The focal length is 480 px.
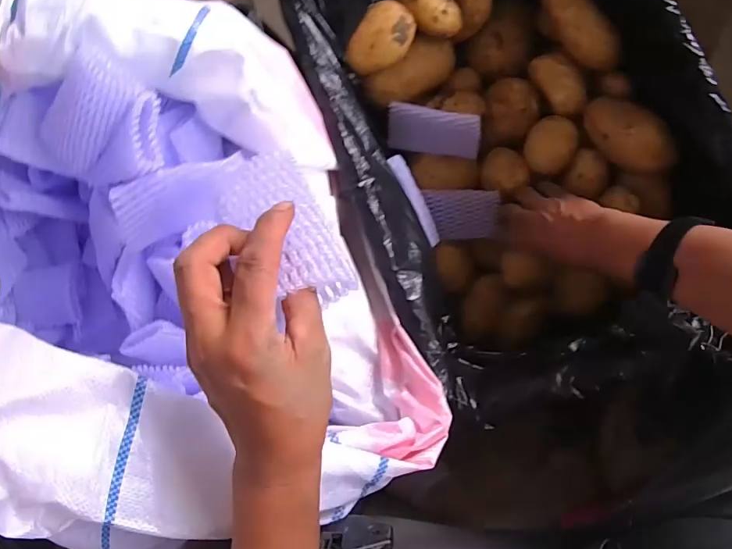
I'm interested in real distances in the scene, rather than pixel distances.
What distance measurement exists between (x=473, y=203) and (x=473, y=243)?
0.048m

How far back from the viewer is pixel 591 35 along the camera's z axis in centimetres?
43.2

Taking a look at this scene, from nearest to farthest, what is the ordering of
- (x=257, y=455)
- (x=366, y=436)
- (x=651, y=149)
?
1. (x=257, y=455)
2. (x=366, y=436)
3. (x=651, y=149)

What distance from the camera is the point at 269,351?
0.199m

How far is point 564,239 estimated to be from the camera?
1.323 feet

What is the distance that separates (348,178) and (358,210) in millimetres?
29

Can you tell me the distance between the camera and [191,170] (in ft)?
1.017

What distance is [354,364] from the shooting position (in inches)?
15.67

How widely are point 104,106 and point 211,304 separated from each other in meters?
0.180

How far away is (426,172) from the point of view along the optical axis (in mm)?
515

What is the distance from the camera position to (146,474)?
256 millimetres

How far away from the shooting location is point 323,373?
0.751 feet

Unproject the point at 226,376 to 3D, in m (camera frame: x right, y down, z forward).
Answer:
(-0.061, 0.043, 0.199)

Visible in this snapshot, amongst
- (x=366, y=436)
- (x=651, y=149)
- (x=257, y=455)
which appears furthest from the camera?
(x=651, y=149)

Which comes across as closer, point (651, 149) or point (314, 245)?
point (314, 245)

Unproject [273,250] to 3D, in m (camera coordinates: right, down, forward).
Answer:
(-0.041, -0.011, 0.211)

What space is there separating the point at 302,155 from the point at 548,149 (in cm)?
27.0

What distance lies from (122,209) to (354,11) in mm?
282

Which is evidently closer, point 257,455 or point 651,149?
point 257,455

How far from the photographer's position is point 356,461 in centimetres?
32.1

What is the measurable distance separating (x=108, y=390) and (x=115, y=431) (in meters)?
0.026

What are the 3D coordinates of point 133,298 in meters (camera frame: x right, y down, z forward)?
(-0.189, 0.016, 0.355)
